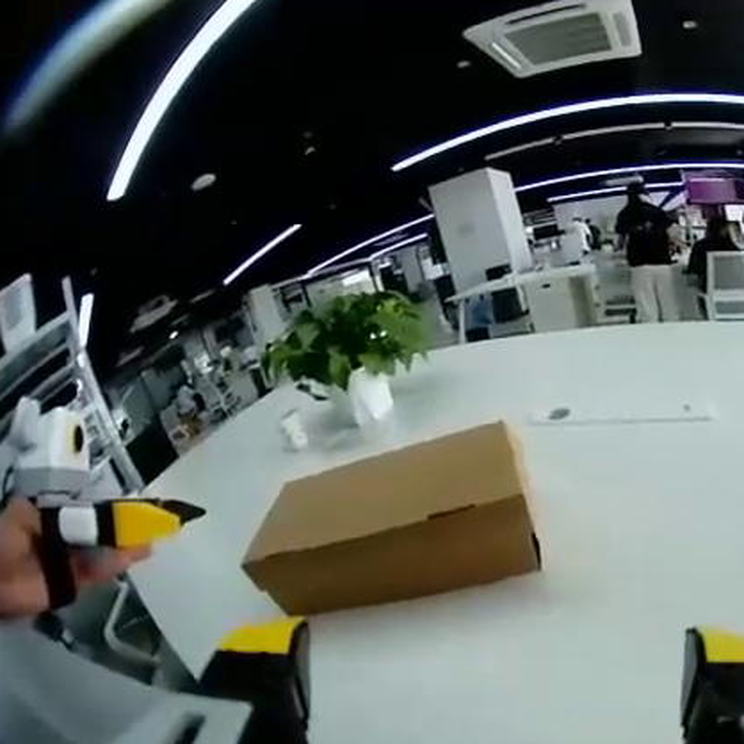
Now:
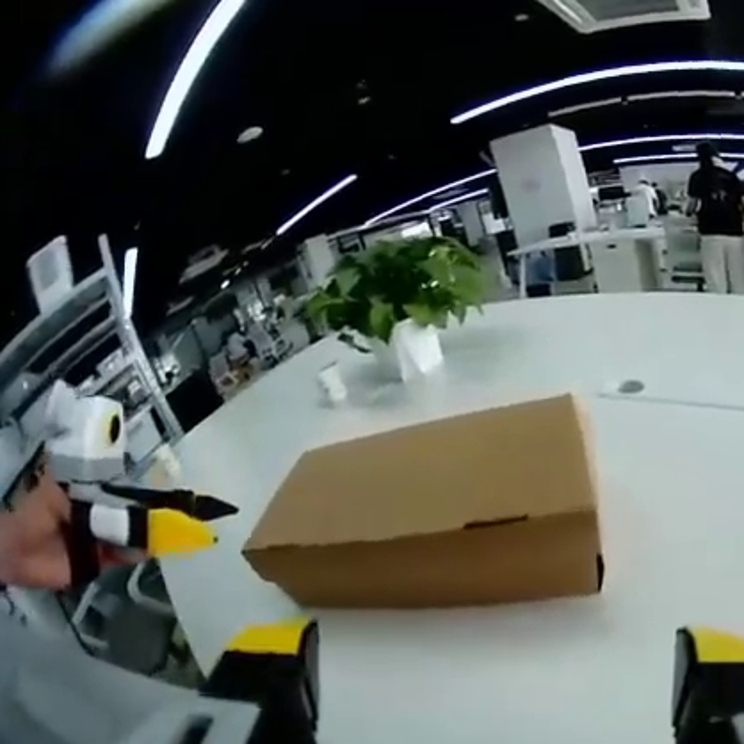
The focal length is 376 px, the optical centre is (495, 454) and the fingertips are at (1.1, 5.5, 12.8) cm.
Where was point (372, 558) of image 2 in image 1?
[354, 556]
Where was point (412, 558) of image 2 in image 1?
[387, 551]
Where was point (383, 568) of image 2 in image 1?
[364, 564]
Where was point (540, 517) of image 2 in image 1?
[484, 504]
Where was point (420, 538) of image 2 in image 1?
[394, 531]
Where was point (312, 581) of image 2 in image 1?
[302, 585]
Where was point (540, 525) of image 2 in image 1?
[484, 513]
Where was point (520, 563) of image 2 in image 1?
[471, 549]
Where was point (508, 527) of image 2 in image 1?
[460, 516]
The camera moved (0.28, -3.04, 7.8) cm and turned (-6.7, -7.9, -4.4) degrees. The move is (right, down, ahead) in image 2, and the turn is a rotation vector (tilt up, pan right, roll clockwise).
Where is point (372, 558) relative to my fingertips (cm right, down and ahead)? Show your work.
Match in image 1: (354, 556)
Lens distortion: small
Without the rotation = (354, 556) rotated by (6.7, 7.9, 4.4) degrees = (408, 498)
Shift in y = 498 - 558 = -60 px
Pixels from centre = 498 - 454 = 44 px
Depth = (focal length · move down - pixels from centre · move ahead) / shift = (376 · (-3.04) - 44 · 7.8) / (-60) = (-1143.04 - 343.2) / (-60) = -1486.24 / (-60) = 24.8 cm
Right of the camera ≈ -8.6 cm
Down from the camera ≈ 7.2 cm
From the fingertips = (right, down, depth) - fingertips = (-8.6, 7.2, 24.8) - (1.1, 5.5, 12.8) = (-9.7, 1.7, 12.0) cm
If I closed now, would that point be between the fingertips? no
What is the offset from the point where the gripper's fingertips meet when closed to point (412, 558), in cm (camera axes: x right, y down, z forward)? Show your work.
Match in image 1: (387, 551)
Lens distortion: small
Without the rotation = (387, 551) rotated by (6.7, 7.9, 4.4) degrees = (438, 497)
Shift in y = 497 - 558 = -61 px
Pixels from centre = 497 - 454 = 43 px
Depth = (focal length · move down - pixels from centre · move ahead) / shift = (376 · (-3.04) - 43 · 7.8) / (-61) = (-1143.04 - 335.4) / (-61) = -1478.44 / (-61) = 24.2 cm
Right of the camera ≈ -5.7 cm
Down from the camera ≈ 7.0 cm
From the fingertips = (right, down, depth) - fingertips = (-5.7, 7.0, 24.2) - (1.1, 5.5, 12.8) = (-6.8, 1.5, 11.4) cm
If I closed now, would that point be between the fingertips? no
